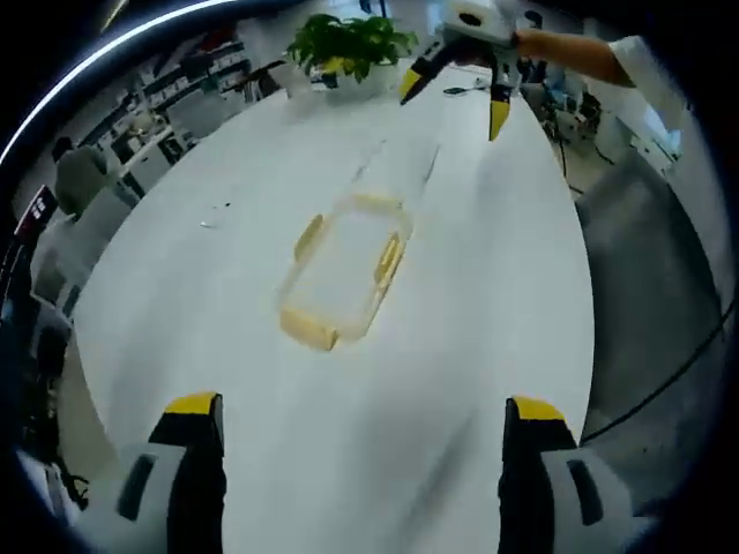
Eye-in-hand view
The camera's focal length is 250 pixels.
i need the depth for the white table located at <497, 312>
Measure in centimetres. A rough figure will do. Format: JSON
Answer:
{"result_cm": 22}
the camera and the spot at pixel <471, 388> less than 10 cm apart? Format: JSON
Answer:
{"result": false}
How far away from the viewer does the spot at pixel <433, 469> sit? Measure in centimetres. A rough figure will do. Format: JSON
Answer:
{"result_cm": 16}
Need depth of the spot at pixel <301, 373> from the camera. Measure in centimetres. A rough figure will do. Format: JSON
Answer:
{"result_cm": 22}
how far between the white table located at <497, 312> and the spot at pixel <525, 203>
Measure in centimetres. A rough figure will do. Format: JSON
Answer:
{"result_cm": 19}
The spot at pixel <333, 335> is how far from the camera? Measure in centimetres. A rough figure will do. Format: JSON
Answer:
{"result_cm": 23}
